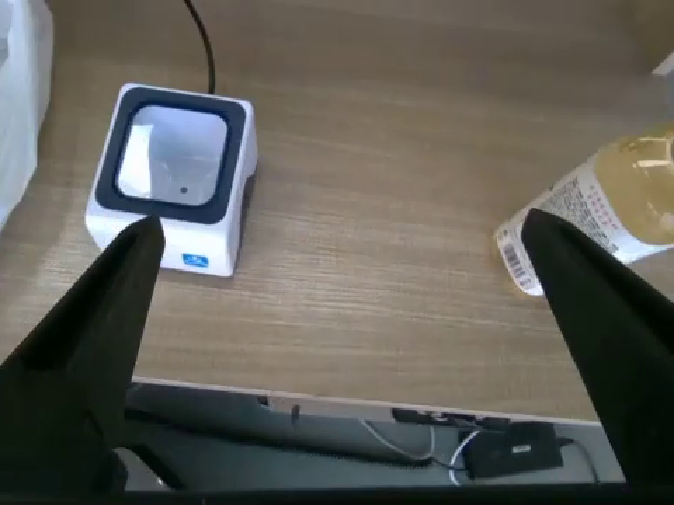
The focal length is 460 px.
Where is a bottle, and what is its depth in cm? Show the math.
Position in the image: (653, 191)
Endpoints: (614, 141), (657, 251)
Size in the image = √((657 − 614)² + (251 − 141)²) = 118 px
Physical size ≈ 6.3 cm
Distance from the camera = focal length × physical size / size in the image = 460 × 6.3 / 118 = 24.6 cm
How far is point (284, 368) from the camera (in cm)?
32.0
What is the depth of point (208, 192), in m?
0.30
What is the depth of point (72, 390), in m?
0.07
